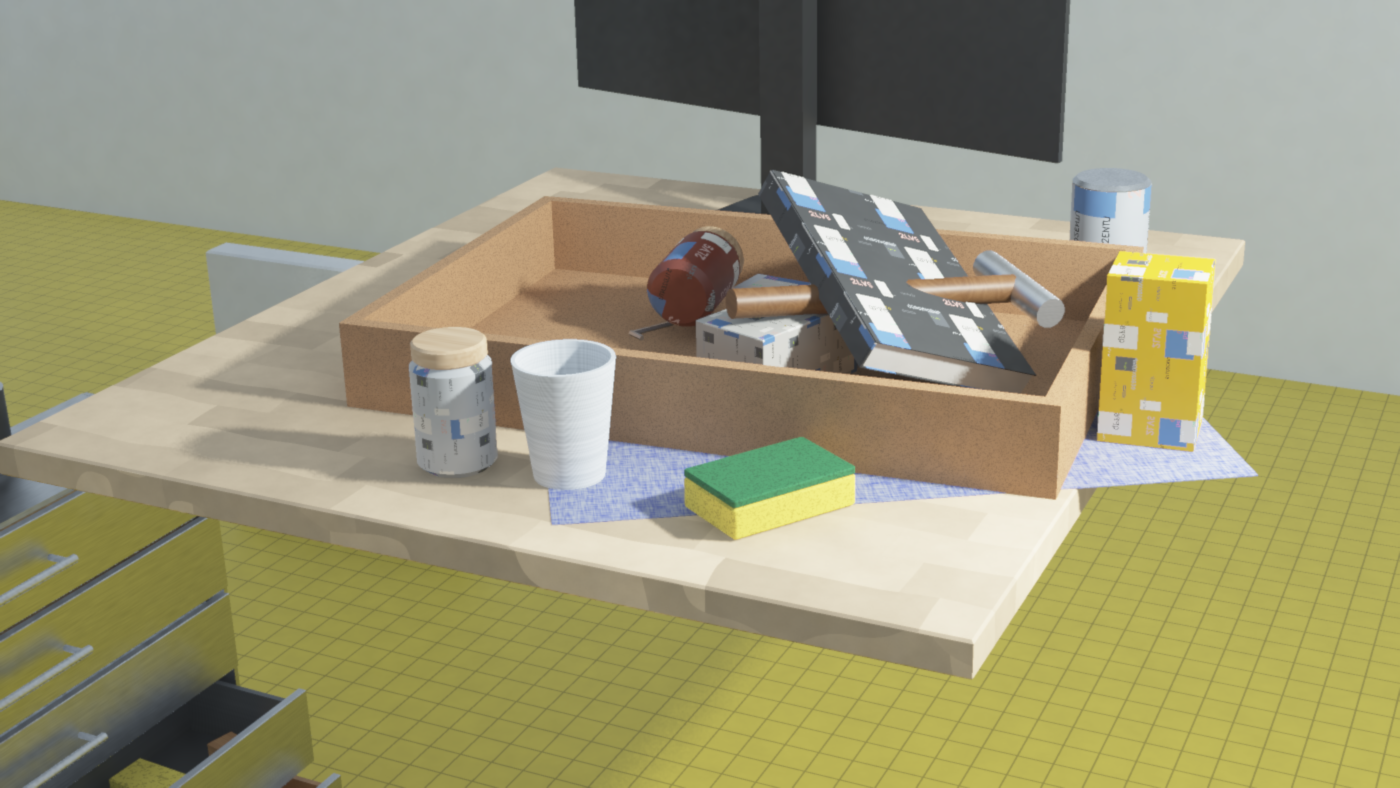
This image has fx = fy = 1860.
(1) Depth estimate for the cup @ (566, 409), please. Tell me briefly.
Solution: 138 cm, roughly.
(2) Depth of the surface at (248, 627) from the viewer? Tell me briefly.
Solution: Around 318 cm.
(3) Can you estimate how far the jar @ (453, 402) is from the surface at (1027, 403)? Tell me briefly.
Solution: Straight line: 43 cm.
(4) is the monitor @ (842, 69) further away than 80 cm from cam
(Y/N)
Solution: Y
